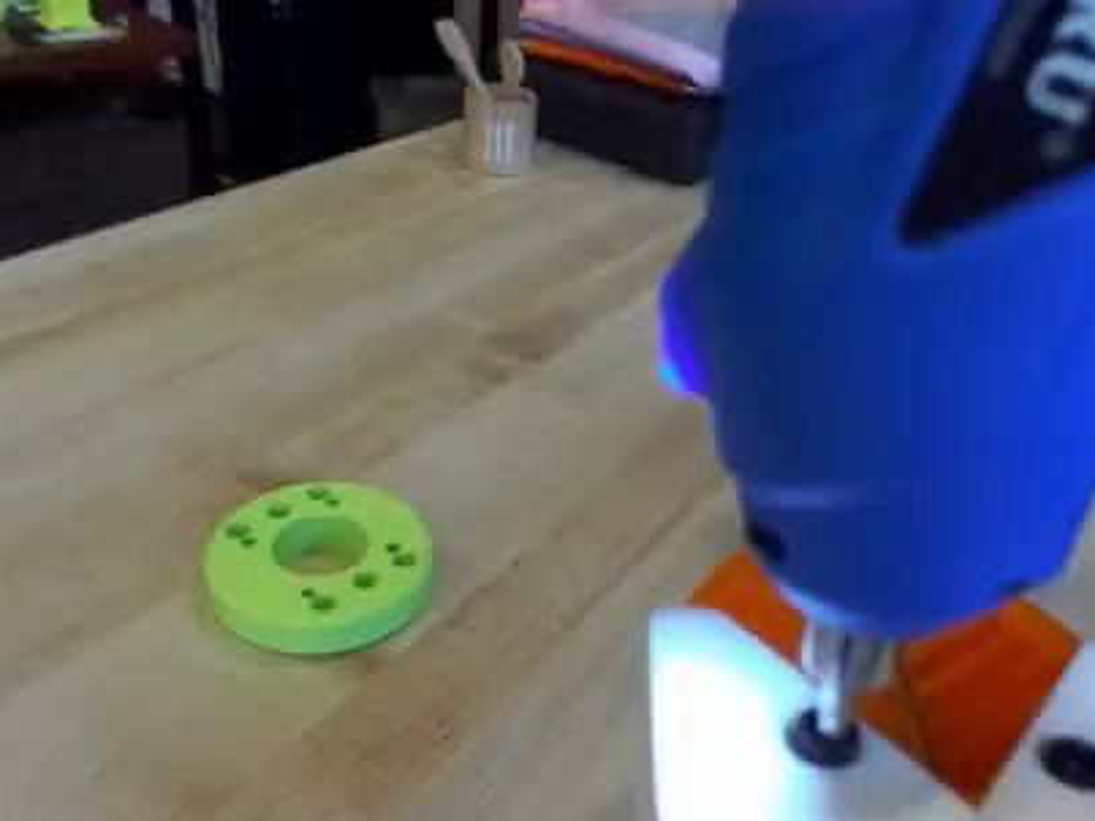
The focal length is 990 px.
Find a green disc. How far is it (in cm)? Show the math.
Location: (319, 555)
Edge pixels: (205, 569), (430, 569)
Apparent span = 430 − 205 = 225 px
Real span ≈ 8.5 cm
Distance from the camera = focal length × real span ÷ apparent span = 990 × 8.5 ÷ 225 = 37.4 cm
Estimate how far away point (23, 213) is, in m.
2.347
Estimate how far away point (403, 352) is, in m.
0.563
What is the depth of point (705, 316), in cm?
11.6
